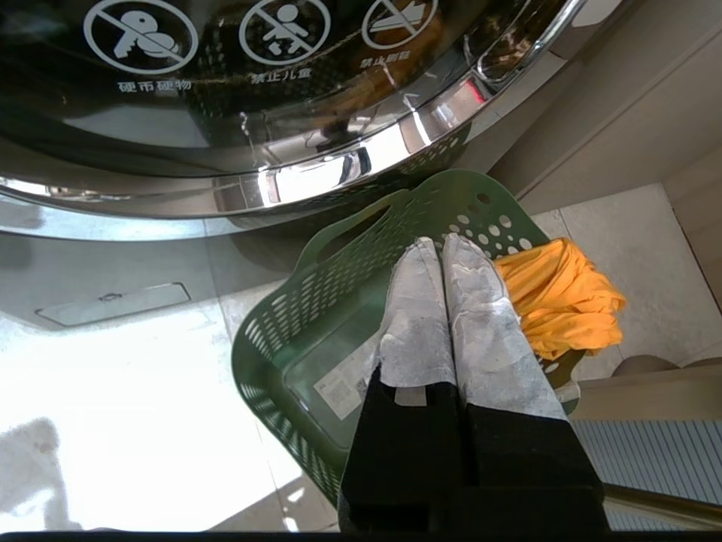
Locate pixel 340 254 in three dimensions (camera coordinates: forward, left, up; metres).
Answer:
(0.549, 0.023, 0.020)

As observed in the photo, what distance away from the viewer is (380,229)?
592 mm

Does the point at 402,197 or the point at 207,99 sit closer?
the point at 207,99

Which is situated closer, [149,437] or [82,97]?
[82,97]

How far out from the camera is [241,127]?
35.7cm

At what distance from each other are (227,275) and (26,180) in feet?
1.180

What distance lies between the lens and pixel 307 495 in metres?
0.731

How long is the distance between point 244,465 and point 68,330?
0.302 metres

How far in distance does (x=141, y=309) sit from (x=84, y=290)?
0.138 metres

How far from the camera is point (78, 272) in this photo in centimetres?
50.6

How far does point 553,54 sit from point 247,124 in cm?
25.8

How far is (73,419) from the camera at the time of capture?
69.5cm

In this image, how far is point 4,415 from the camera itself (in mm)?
684

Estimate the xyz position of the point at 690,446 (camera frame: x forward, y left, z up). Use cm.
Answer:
(47.3, -33.5, -17.8)

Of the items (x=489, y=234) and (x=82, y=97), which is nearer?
(x=82, y=97)

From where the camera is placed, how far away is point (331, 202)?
46.2 centimetres

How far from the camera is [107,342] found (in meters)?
0.730

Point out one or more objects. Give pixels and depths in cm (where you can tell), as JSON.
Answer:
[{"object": "green laundry basket", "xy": [322, 315]}, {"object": "orange garment", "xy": [559, 297], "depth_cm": 56.1}]
